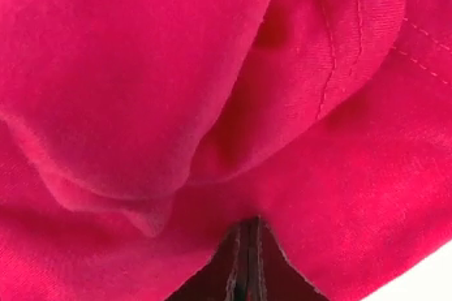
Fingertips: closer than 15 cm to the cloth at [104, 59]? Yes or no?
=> yes
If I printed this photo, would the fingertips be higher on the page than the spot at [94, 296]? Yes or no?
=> yes
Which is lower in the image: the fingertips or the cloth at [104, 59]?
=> the fingertips
